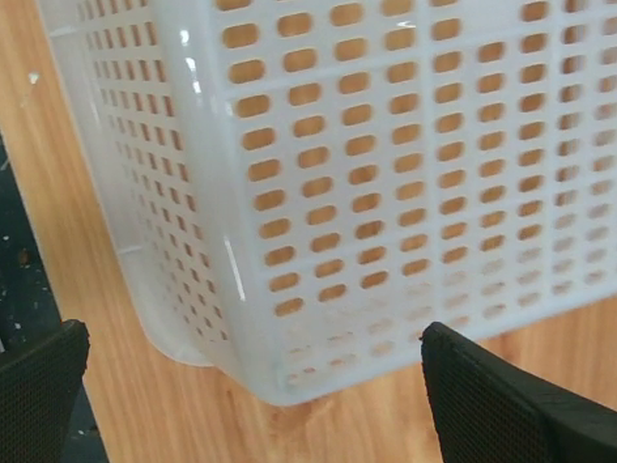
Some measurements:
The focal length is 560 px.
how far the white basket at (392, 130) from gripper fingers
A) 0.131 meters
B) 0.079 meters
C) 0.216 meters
B)
